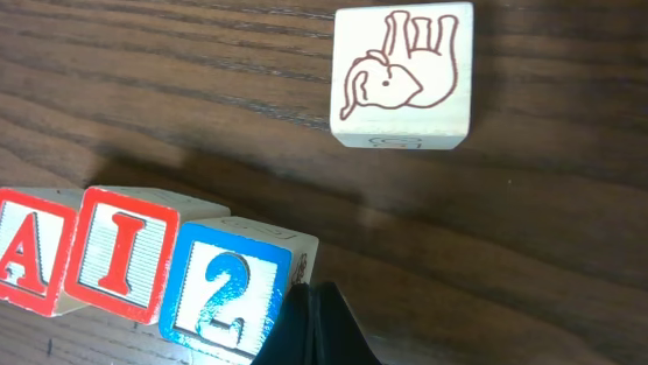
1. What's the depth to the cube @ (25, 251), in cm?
Roughly 10.4 cm
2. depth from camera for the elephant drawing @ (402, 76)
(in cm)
Roughly 8.3 cm
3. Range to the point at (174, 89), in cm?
Roughly 12.7 cm
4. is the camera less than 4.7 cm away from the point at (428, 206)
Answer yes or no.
No
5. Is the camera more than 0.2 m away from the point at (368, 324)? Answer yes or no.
No
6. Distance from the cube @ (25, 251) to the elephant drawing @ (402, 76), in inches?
Roughly 4.4 in
